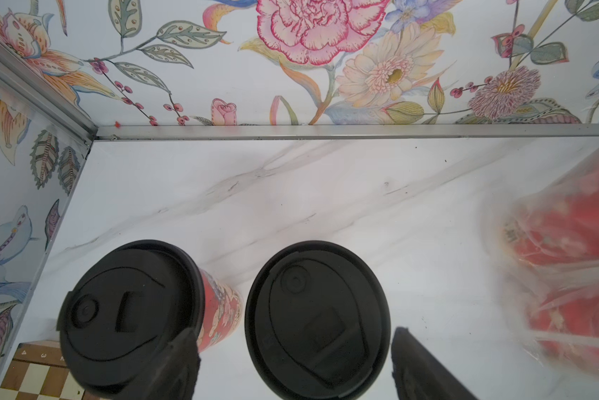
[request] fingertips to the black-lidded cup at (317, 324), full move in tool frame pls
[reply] right: 0.012 m, down: 0.028 m and forward: 0.030 m
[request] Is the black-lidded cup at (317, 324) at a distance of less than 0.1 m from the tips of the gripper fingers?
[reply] yes
